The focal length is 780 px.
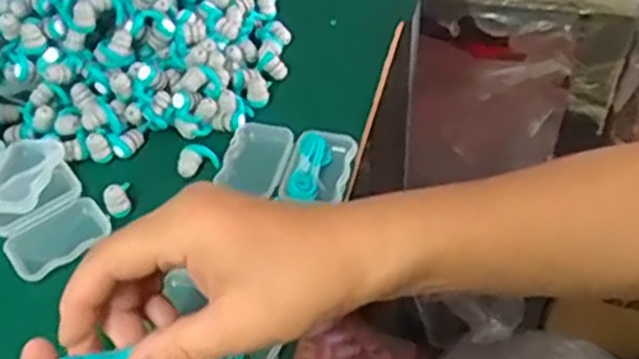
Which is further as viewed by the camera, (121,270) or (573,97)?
(573,97)

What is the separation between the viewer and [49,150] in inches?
18.73

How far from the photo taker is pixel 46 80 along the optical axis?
0.492 metres

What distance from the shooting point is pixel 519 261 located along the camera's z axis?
340 millimetres

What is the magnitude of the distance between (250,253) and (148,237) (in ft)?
0.132

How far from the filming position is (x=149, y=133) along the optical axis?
48.9 cm

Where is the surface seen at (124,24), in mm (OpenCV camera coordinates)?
(-125, -99, 494)

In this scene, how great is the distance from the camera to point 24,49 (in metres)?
0.489

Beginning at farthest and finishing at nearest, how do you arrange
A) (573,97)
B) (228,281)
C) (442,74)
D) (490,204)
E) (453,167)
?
1. (453,167)
2. (442,74)
3. (573,97)
4. (490,204)
5. (228,281)

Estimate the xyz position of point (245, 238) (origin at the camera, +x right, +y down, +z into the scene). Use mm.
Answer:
(-28, 22, 297)

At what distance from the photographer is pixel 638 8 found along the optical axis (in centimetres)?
69.9

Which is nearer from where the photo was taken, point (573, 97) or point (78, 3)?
point (78, 3)

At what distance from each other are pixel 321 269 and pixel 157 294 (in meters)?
0.087

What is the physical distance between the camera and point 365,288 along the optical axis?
0.306m

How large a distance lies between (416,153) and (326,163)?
22.51 inches

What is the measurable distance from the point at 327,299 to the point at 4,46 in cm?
31.5

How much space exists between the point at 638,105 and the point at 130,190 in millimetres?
607

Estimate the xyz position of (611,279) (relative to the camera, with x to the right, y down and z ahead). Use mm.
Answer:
(127, 44, 350)

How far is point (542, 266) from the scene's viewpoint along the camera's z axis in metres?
0.343

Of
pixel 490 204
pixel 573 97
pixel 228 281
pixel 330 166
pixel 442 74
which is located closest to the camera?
pixel 228 281

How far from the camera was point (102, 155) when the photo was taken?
47.8 centimetres

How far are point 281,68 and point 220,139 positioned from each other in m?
0.070
